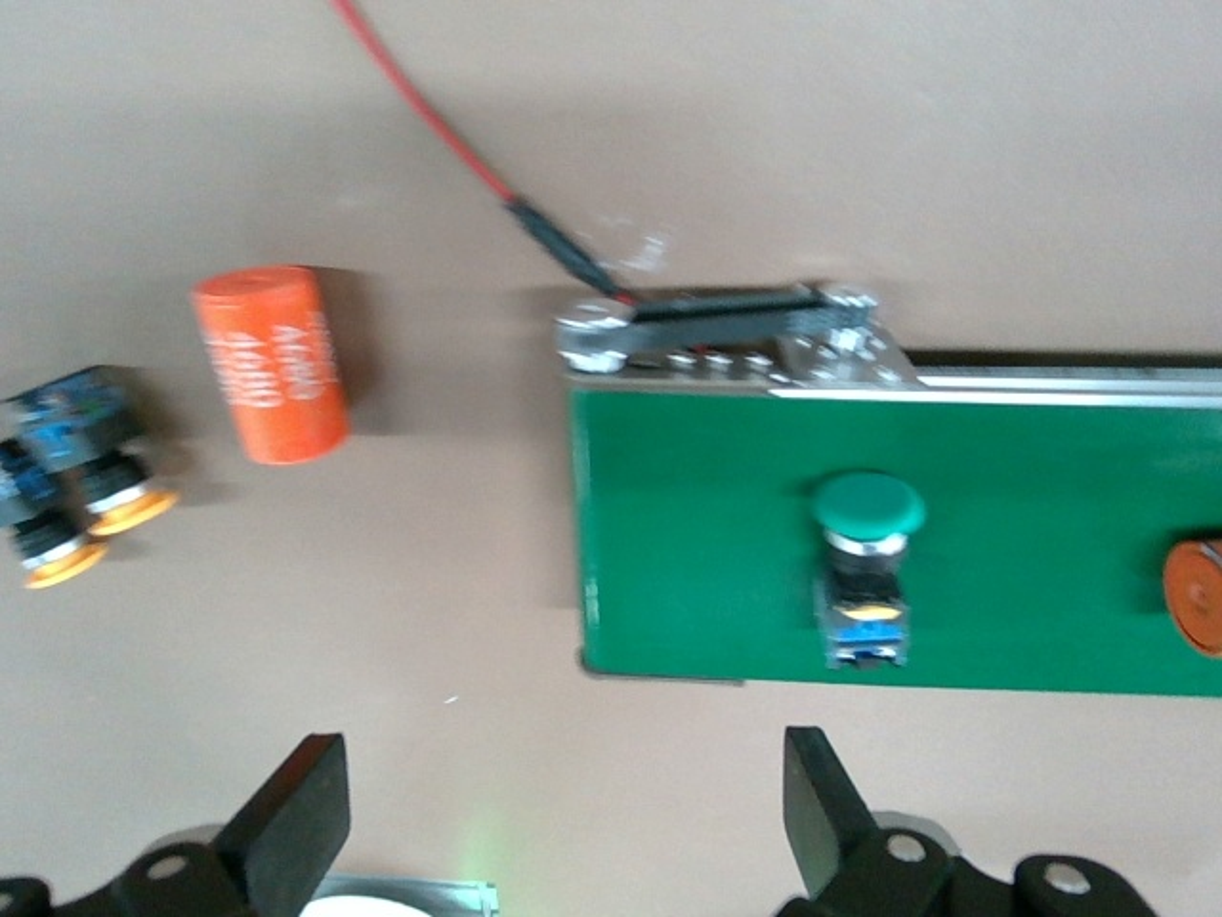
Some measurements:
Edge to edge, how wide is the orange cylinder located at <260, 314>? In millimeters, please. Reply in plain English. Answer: The width across the orange cylinder located at <260, 314> works out to 49 millimeters.
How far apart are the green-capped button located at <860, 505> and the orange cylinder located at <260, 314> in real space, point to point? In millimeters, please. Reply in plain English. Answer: In the real scene, the green-capped button located at <860, 505> and the orange cylinder located at <260, 314> are separated by 255 millimeters, point to point.
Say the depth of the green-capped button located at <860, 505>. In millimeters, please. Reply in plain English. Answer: Relative to the camera, the green-capped button located at <860, 505> sits at a depth of 291 millimeters.
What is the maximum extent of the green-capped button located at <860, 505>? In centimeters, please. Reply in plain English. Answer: Lengthwise, the green-capped button located at <860, 505> comes in at around 4.2 centimeters.
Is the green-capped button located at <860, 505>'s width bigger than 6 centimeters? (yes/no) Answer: no
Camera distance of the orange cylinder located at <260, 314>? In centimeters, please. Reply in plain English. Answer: From the viewpoint of this photo, the orange cylinder located at <260, 314> is 30.4 centimeters away.
